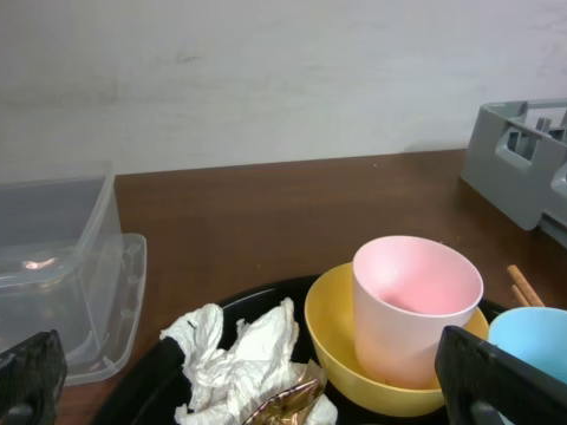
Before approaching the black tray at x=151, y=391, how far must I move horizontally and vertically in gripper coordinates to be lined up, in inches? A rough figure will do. Left: 3 inches and down: 6 inches
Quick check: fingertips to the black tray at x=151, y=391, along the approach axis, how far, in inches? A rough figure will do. 5 inches
